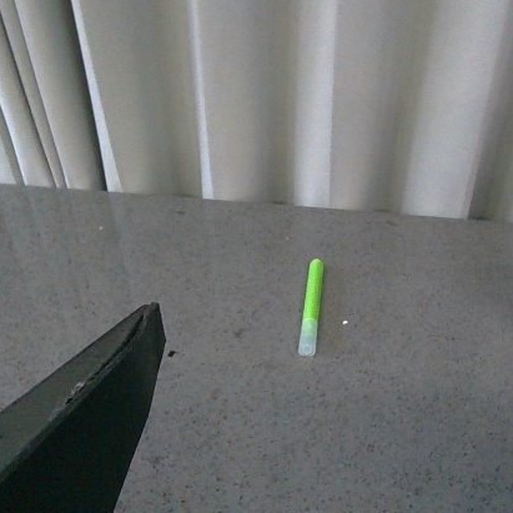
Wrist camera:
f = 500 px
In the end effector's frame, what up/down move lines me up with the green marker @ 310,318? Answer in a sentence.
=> The TCP, moving up or down in the gripper's frame to center on the green marker @ 310,318, needs to go 25.2 centimeters down.
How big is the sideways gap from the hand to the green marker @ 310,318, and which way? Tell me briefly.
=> Roughly 1.2 centimeters to the left for the green marker @ 310,318.
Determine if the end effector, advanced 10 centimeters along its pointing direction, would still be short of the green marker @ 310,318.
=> Yep
